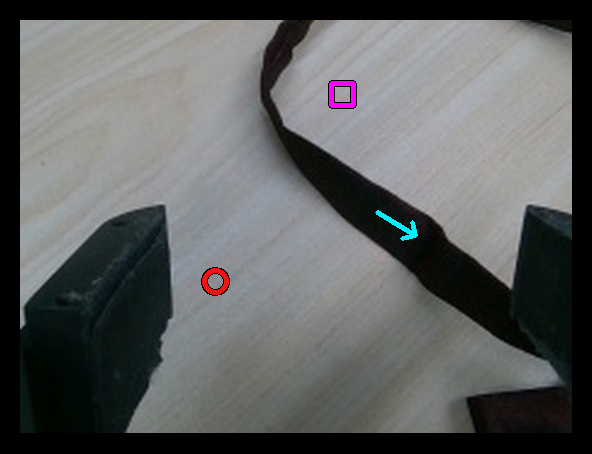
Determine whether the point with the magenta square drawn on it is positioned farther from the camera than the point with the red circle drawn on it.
yes
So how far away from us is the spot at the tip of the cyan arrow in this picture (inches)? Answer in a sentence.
Looking through the camera, the spot at the tip of the cyan arrow is about 5.4 inches away.
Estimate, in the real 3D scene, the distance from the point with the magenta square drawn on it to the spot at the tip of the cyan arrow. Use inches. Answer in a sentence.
The vector from the point with the magenta square drawn on it to the spot at the tip of the cyan arrow has a length of 2.0 inches.
